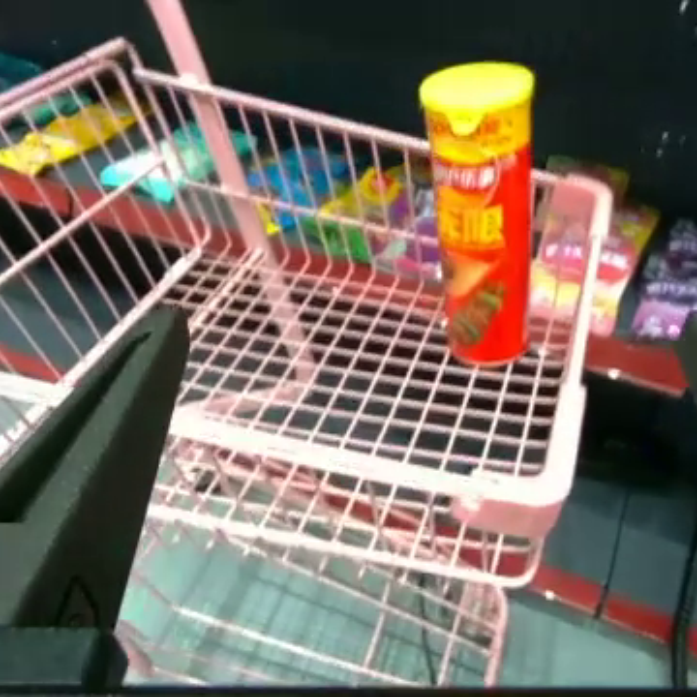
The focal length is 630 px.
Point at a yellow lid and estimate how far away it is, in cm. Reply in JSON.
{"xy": [471, 90], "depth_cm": 38.2}
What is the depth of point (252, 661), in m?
0.92
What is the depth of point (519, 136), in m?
0.39
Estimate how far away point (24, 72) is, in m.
1.20
